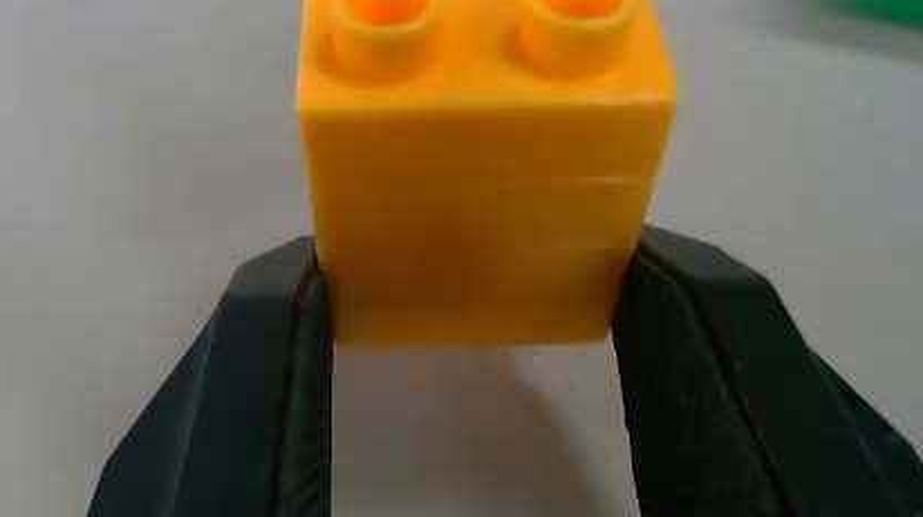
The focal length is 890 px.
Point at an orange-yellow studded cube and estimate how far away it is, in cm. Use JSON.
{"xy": [487, 83], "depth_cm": 7.5}
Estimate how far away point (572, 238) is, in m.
0.084
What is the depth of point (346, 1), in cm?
7.8
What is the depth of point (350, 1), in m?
0.078
